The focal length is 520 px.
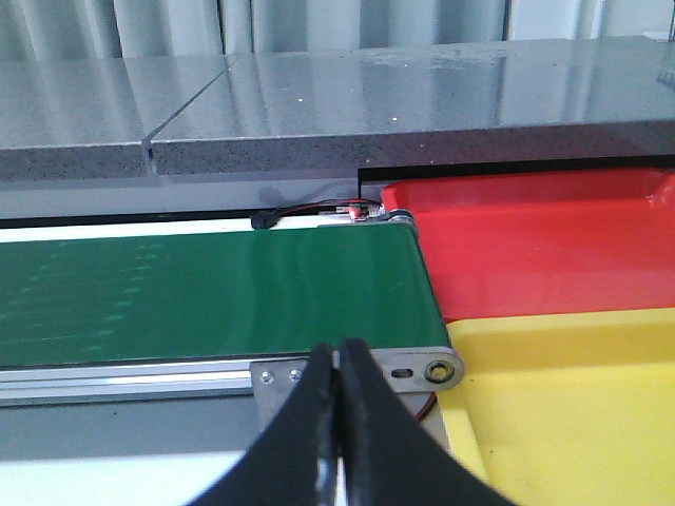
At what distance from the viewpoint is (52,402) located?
0.293m

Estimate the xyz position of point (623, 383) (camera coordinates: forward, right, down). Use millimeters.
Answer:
(341, 189, 93)

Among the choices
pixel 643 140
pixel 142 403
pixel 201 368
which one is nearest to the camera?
pixel 201 368

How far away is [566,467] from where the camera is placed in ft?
0.948

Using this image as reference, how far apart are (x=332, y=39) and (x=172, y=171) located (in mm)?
711

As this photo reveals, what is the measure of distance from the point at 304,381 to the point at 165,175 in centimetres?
51.3

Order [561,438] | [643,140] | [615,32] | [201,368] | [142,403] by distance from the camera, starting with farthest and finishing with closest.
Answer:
1. [615,32]
2. [643,140]
3. [142,403]
4. [561,438]
5. [201,368]

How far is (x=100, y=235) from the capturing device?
0.579 metres

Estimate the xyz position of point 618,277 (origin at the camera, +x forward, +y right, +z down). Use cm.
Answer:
(45.6, 24.8, 3.2)

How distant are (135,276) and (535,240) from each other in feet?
1.225

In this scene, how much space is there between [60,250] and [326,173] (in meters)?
0.286

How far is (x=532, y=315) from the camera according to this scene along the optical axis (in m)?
0.359

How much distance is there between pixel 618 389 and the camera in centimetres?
33.7

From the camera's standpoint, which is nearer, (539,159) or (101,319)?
(101,319)

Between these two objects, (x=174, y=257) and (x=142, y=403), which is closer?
(x=142, y=403)

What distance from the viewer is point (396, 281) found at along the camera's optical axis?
339mm

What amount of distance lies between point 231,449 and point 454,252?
287 mm

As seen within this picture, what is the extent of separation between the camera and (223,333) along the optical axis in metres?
0.300

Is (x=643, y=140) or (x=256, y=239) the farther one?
(x=643, y=140)

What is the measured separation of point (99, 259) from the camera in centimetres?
38.5

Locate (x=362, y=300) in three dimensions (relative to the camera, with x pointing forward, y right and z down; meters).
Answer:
(0.322, 0.017, 0.037)

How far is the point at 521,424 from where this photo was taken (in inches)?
12.45

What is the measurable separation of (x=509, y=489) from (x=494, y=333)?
101mm
